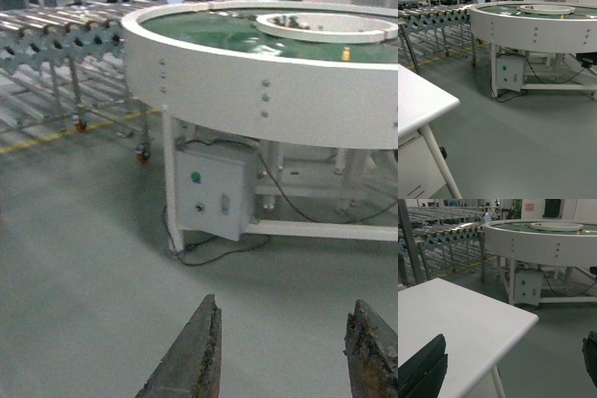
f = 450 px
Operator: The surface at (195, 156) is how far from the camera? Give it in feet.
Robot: 5.2 ft
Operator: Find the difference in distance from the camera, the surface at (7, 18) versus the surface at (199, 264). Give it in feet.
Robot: 1.1 ft
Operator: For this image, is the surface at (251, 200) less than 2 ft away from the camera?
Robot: no
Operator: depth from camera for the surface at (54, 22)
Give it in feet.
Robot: 6.9 ft
